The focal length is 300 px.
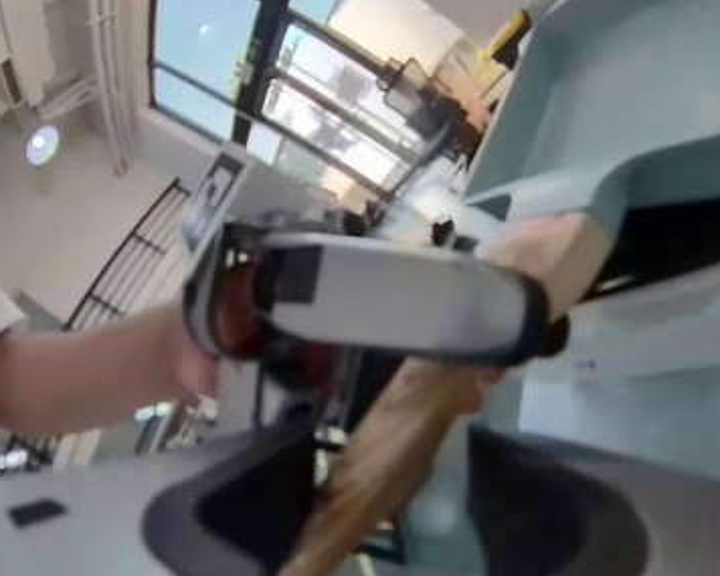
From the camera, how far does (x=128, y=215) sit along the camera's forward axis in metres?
4.913

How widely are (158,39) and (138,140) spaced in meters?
2.172

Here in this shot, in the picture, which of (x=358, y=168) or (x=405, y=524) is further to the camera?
(x=358, y=168)

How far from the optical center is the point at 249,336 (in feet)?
0.439

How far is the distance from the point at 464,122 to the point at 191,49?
4.111m

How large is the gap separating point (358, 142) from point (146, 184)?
4408 mm

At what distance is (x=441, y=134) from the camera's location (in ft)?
6.952

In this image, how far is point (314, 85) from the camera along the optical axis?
3.430m

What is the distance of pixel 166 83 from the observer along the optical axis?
405.0cm

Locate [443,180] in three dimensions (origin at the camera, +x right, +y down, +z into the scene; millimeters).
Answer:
(848, -1096, 2912)

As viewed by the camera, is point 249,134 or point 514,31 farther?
point 249,134

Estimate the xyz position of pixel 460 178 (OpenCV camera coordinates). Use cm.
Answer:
(90.5, -99.8, 257.5)

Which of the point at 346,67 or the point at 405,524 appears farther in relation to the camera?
the point at 346,67

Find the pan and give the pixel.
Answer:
(658, 73)

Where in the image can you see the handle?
(395, 449)

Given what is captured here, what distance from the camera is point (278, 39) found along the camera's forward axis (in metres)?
2.989

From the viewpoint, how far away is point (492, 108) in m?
2.443

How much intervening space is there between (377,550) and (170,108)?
645.3 cm

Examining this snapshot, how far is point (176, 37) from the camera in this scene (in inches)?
128.95
